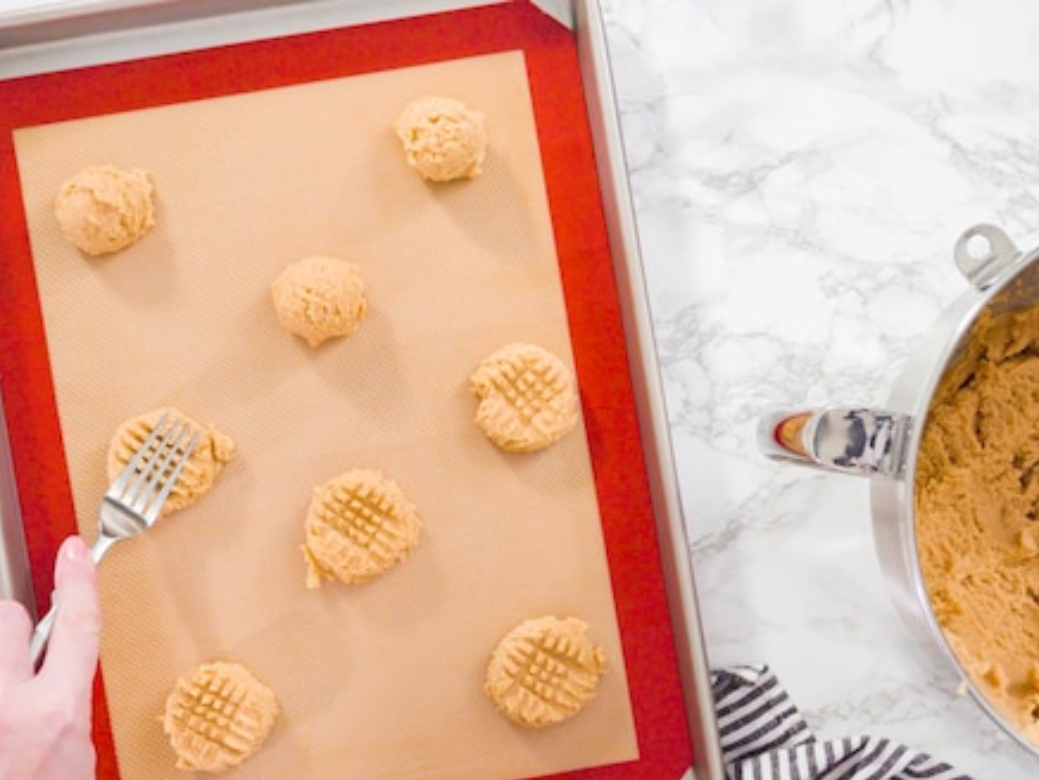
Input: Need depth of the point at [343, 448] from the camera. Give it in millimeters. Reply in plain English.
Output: The scene depth at the point at [343, 448] is 1004mm.
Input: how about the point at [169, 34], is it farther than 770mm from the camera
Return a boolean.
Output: True
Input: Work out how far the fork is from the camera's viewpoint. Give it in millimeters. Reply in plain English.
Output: The fork has a depth from the camera of 980mm.
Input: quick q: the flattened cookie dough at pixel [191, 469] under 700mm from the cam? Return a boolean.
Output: False
